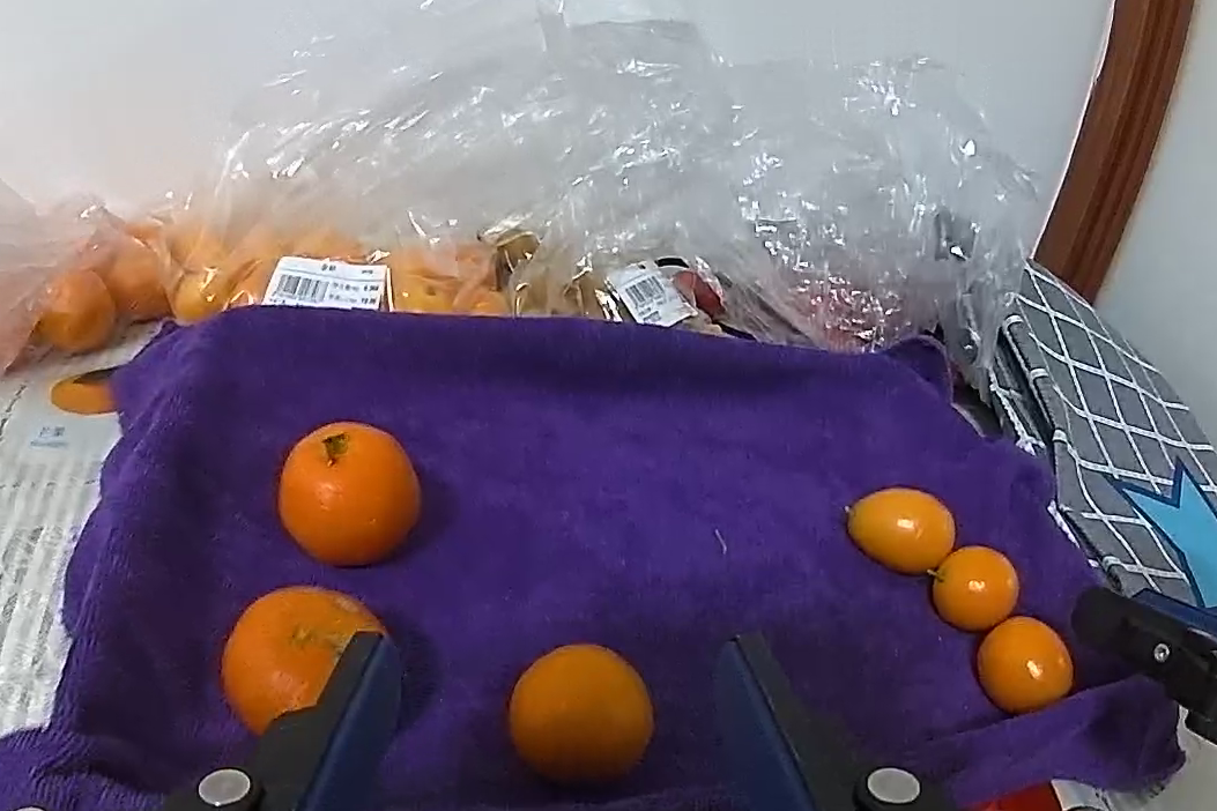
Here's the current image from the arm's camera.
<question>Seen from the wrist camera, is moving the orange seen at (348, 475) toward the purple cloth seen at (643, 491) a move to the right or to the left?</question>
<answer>right</answer>
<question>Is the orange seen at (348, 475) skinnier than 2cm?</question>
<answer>no</answer>
